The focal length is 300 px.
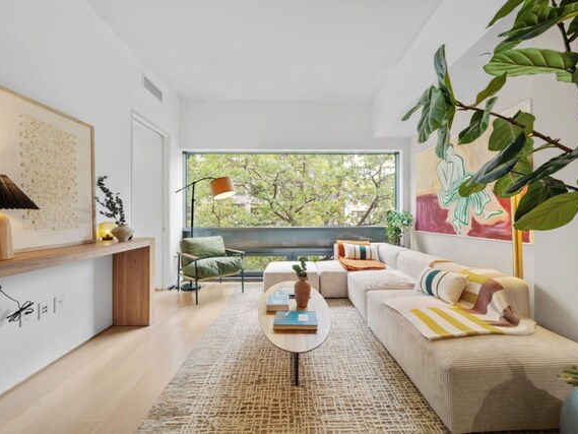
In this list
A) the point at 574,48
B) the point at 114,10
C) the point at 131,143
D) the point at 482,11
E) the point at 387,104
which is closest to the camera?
the point at 574,48

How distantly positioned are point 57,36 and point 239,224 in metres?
3.37

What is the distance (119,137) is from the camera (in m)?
3.24

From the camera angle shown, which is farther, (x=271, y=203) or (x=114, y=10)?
(x=271, y=203)

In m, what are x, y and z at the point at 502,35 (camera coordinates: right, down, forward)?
(0.54, -0.46, 0.75)

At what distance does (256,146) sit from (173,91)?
1486mm

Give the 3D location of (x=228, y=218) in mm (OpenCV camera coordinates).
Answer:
(-1053, 18, 5193)

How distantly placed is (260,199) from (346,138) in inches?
70.1

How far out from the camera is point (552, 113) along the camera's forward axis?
187 centimetres

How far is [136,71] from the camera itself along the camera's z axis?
11.7 ft

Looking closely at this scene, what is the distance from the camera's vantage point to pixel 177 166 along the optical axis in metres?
4.89

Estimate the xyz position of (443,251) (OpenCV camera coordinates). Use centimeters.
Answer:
(192, 43, 372)

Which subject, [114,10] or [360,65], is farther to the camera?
[360,65]

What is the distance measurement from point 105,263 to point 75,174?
94cm

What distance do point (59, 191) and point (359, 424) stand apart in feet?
8.70

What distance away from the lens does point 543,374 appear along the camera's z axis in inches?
59.2

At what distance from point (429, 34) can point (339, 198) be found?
277cm

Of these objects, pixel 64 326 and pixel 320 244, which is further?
pixel 320 244

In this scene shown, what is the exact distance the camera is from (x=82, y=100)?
2657 millimetres

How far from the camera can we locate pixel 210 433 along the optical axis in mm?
1568

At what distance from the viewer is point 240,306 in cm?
370

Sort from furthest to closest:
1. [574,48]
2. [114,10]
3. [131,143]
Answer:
[131,143] > [114,10] > [574,48]

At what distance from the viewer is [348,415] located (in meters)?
1.70
